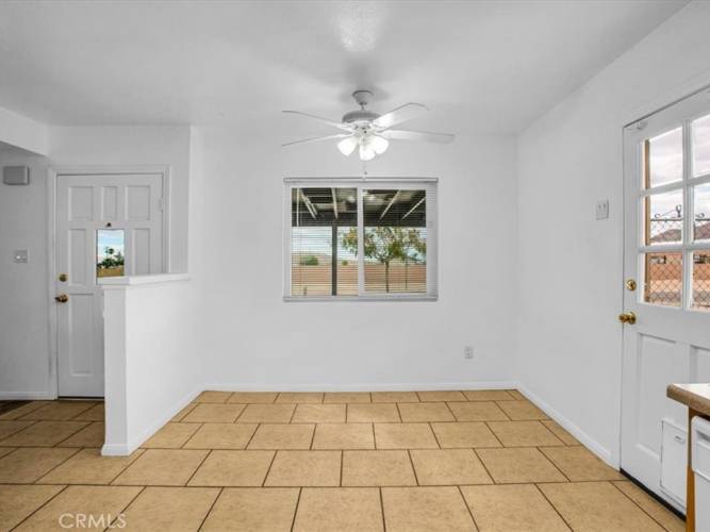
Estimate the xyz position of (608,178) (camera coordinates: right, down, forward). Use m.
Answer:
(1.57, -0.54, 2.46)

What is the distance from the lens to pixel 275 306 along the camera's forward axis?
3.82m

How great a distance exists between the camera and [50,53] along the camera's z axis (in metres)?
2.37

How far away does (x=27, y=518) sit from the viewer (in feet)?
6.40

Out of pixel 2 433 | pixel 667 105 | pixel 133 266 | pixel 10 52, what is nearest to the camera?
pixel 667 105

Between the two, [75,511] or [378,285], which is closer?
[75,511]

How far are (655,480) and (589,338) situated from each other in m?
0.87

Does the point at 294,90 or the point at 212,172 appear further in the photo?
the point at 212,172

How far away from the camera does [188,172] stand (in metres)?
3.58

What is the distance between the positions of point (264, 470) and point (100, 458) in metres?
1.09

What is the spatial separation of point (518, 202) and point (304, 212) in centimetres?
207

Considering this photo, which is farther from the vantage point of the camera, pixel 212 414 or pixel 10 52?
pixel 212 414

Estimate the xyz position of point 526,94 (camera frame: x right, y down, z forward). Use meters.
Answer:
(1.24, -1.25, 2.89)

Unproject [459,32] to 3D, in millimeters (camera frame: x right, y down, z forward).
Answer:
(553, -1240, 2118)

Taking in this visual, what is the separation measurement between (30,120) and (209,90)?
183 cm

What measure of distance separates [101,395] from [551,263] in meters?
4.09

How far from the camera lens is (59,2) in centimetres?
191

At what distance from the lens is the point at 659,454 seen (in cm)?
204

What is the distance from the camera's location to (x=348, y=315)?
12.6ft

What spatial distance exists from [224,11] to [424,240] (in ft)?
8.56

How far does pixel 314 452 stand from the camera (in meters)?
2.60

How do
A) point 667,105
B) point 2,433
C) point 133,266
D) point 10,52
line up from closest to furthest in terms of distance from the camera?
point 667,105
point 10,52
point 2,433
point 133,266

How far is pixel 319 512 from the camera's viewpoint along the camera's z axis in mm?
1985
